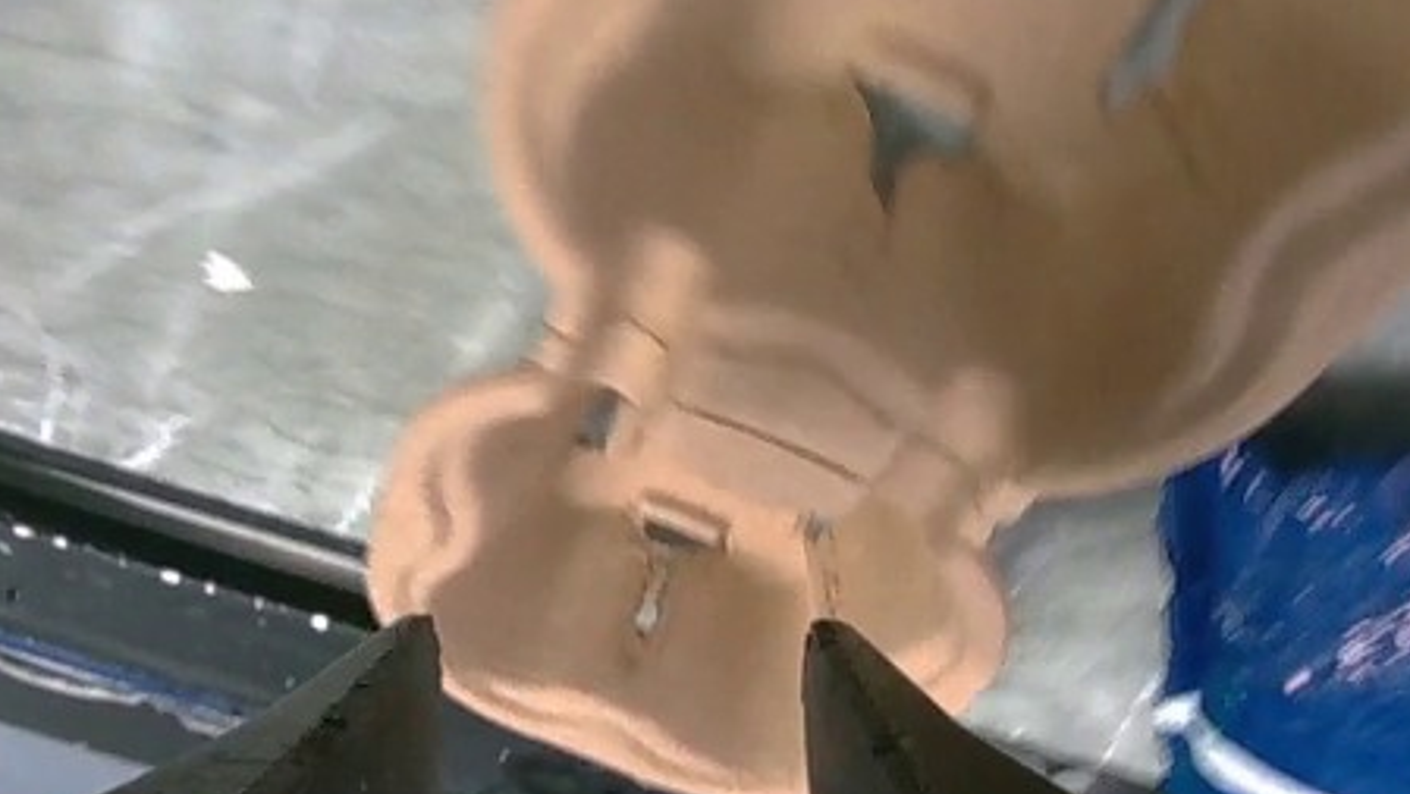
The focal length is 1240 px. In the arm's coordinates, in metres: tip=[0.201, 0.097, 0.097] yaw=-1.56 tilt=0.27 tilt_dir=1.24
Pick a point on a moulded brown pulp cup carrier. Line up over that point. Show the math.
Moulded brown pulp cup carrier: pixel (981, 105)
Where the gripper would land: (697, 434)
Error right in the picture ~ 0.030 m
Error up in the picture ~ 0.032 m
Picture right, in the arm's axes = (cos(yaw), sin(yaw)) = (cos(-1.56), sin(-1.56)) = (0.011, -1.000)
Picture up, in the arm's axes = (-sin(yaw), cos(yaw)) = (1.000, 0.011)
Move = error right * picture right + error up * picture up = 0.030 * (0.011, -1.000) + 0.032 * (1.000, 0.011) = (0.032, -0.030) m
New position = tip + move = (0.201, 0.097) + (0.032, -0.030) = (0.233, 0.067) m
Distance to move = sqrt(0.032**2 + (-0.030)**2) = 0.044 m
Lined up before moving (within 0.02 m)? 0.044 >= 0.02, so no
